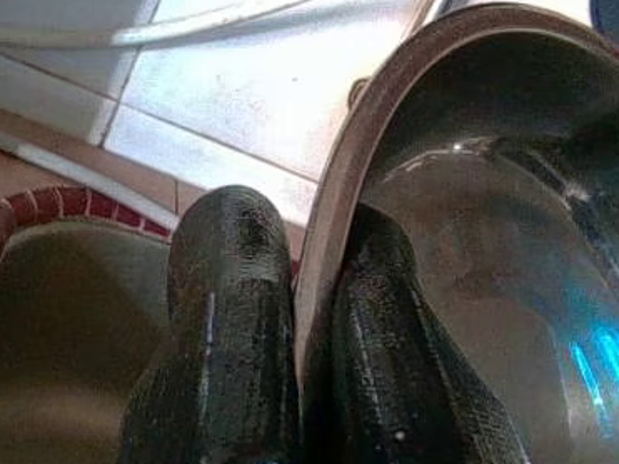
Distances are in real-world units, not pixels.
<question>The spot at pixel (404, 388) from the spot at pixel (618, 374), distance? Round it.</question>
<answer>15 cm</answer>
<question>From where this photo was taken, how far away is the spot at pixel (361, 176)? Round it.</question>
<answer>9 cm</answer>
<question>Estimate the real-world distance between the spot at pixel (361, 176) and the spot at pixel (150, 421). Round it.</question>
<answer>4 cm</answer>
